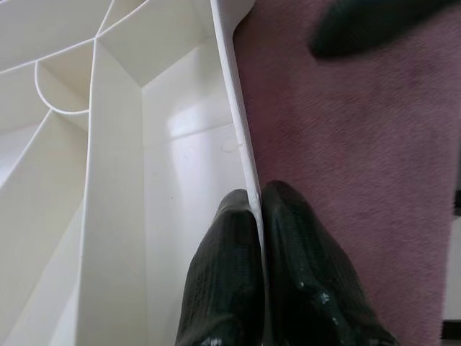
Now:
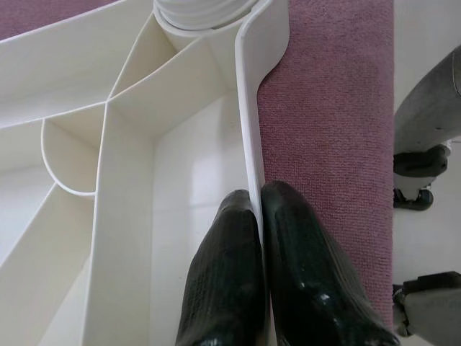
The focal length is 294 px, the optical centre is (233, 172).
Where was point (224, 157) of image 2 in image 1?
hidden
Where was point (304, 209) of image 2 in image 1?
on the gripper
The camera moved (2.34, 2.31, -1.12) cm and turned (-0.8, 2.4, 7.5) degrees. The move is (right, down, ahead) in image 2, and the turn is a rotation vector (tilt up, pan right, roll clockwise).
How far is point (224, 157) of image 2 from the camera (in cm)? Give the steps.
Match in image 1: hidden, so can't triangulate
Depth ≈ 13.9 cm
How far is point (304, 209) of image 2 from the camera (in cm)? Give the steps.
Match in image 1: it moves with the camera, so can't triangulate
Depth ≈ 7.0 cm
